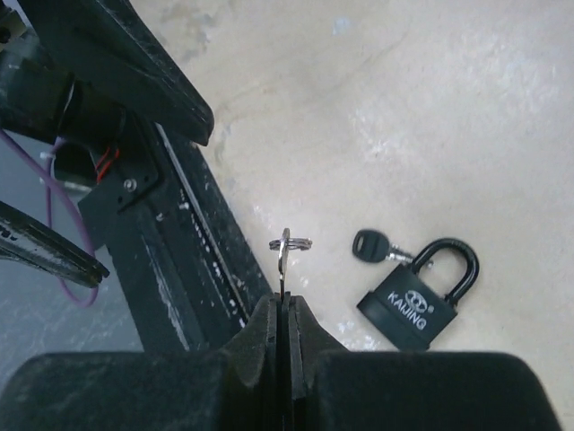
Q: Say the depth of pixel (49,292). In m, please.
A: approx. 0.446 m
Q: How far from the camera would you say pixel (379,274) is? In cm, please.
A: approx. 30.9 cm
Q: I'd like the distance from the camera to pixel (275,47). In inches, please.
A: approx. 14.9 in
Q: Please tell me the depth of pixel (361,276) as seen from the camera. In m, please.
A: approx. 0.315 m
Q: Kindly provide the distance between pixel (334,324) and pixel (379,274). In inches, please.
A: approx. 2.2 in
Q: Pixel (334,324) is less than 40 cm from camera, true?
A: yes
